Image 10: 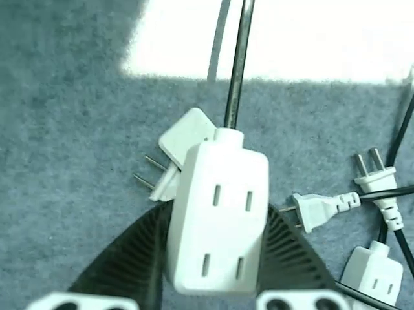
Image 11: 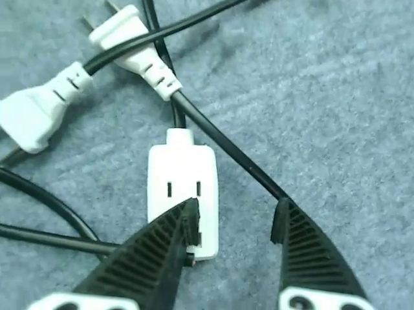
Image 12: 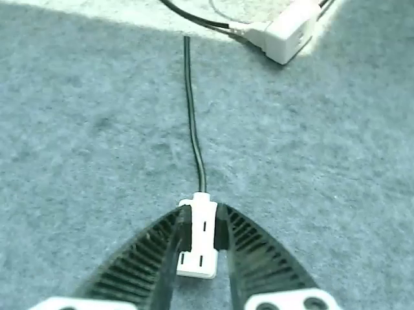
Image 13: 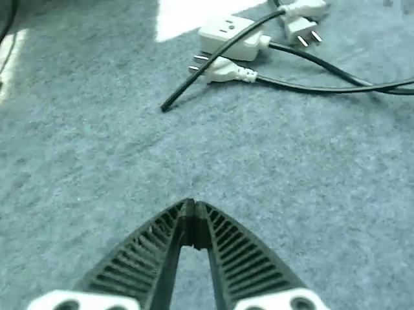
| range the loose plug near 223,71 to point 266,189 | 9.8 centimetres. |
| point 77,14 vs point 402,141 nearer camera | Point 402,141. |
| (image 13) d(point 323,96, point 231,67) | 7.1 centimetres. |
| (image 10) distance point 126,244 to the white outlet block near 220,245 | 3.0 centimetres. |
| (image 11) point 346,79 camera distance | 15.2 centimetres. |
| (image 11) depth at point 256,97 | 14.5 centimetres. |
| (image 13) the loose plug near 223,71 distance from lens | 22.2 centimetres. |
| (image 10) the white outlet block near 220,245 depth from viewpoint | 9.9 centimetres. |
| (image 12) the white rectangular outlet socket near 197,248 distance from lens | 18.1 centimetres. |
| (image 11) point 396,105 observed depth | 15.8 centimetres. |
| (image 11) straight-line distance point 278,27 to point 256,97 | 3.6 centimetres. |
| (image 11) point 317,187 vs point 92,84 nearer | Point 92,84. |
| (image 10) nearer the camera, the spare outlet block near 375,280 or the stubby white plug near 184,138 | The stubby white plug. |
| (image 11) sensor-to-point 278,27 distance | 14.4 centimetres. |
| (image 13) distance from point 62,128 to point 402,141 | 23.6 centimetres. |
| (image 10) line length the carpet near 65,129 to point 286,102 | 13.7 centimetres. |
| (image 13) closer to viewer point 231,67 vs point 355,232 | Point 355,232. |
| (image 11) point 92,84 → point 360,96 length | 13.3 centimetres. |
